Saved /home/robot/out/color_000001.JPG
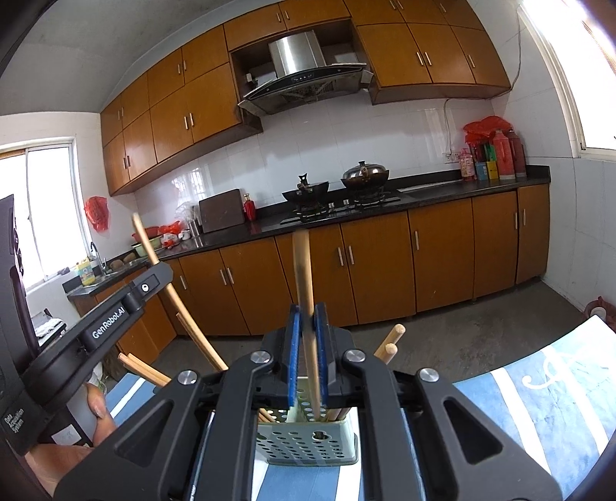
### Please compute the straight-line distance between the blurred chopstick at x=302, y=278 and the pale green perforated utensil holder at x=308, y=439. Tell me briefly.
0.21 meters or so.

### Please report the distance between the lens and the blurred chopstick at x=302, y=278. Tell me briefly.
Roughly 0.11 meters from the viewpoint.

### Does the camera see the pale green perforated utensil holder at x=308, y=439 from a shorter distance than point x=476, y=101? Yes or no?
yes

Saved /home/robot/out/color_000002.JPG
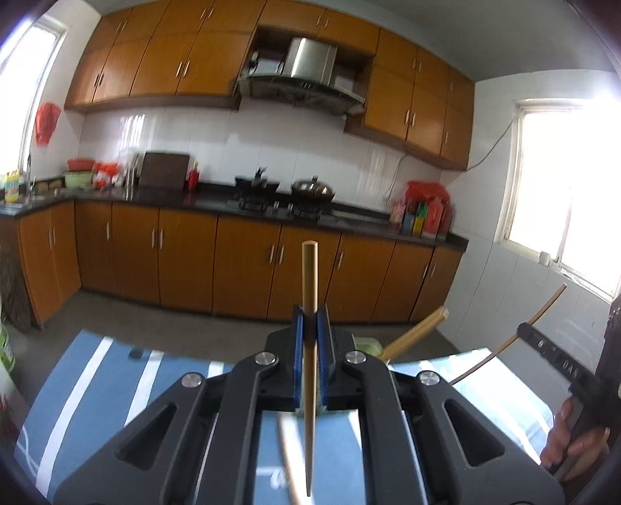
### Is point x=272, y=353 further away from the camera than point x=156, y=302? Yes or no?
no

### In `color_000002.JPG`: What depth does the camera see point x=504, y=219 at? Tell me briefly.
Maybe 1.38 meters.

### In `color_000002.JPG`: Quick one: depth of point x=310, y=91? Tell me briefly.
Looks like 1.27 meters.

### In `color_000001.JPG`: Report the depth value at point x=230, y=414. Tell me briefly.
Somewhere near 0.05 meters.

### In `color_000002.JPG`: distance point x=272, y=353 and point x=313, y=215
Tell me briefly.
Close to 1.49 meters.

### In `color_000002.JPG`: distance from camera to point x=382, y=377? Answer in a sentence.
I'd estimate 0.07 meters.

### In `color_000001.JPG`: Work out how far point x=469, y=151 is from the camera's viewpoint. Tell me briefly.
Looks like 1.38 meters.

